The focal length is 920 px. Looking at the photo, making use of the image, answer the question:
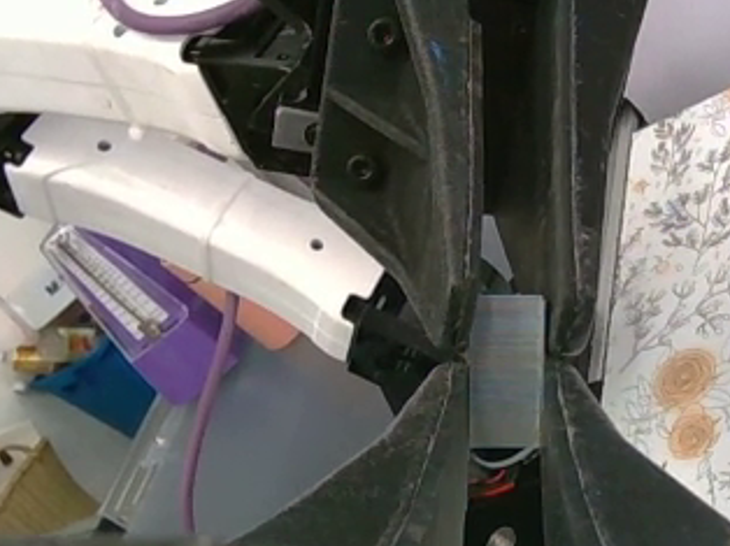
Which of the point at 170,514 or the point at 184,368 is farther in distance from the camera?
the point at 184,368

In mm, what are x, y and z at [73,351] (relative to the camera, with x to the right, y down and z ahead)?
(-714, 196, 2416)

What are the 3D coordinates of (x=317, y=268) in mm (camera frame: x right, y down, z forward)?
(-22, -2, 469)

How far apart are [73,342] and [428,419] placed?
242.6cm

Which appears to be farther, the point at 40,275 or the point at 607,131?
the point at 40,275

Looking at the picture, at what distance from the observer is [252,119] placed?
0.35 meters

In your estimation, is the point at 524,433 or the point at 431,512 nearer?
the point at 431,512

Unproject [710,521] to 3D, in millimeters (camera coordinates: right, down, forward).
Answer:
(31, 23, 80)

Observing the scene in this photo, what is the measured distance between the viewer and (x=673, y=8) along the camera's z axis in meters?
0.65

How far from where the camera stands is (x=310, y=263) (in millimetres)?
469

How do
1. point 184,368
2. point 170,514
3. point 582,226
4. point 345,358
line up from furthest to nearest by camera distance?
point 184,368
point 170,514
point 345,358
point 582,226

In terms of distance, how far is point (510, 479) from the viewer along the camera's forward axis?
0.52m

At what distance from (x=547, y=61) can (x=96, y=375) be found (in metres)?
2.37

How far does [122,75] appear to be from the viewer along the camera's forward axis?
388mm

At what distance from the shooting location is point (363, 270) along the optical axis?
469mm

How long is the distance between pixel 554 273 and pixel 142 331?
808mm

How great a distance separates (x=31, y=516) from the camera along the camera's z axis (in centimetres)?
215.2

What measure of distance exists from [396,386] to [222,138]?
167 mm

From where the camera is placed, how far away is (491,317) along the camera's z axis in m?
0.15

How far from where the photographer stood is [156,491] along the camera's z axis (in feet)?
2.85

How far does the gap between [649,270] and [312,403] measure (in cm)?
32.1

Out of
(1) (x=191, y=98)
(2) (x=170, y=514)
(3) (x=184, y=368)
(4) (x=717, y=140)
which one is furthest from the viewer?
(3) (x=184, y=368)

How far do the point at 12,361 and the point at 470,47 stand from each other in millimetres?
2409
